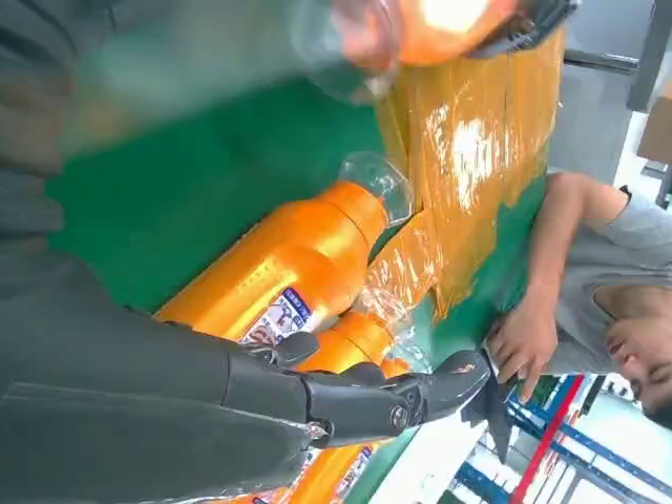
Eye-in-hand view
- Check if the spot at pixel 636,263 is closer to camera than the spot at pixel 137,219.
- no
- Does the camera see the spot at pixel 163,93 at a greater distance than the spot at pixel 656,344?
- no
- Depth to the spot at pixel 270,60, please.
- I'd say 10.2 inches.
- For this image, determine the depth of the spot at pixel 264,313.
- 9.5 inches.
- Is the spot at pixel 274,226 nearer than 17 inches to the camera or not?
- yes
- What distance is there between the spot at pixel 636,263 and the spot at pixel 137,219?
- 33.1 inches
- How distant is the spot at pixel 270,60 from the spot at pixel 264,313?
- Approximately 5.6 inches.
